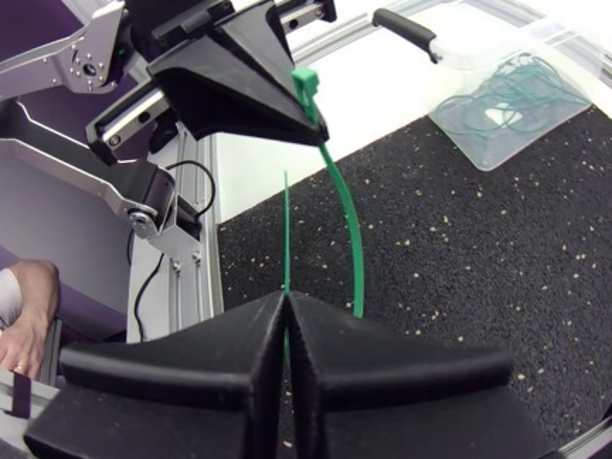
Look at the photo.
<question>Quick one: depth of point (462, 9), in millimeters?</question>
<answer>approx. 312 mm</answer>
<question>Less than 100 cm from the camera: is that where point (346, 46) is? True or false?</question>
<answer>true</answer>
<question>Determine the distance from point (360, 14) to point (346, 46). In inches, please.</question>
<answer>approx. 3.8 in</answer>
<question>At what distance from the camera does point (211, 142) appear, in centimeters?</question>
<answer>approx. 63.7 cm</answer>
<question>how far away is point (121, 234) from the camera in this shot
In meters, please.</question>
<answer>approx. 1.644 m</answer>
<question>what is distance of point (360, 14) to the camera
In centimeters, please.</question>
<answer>approx. 62.6 cm</answer>
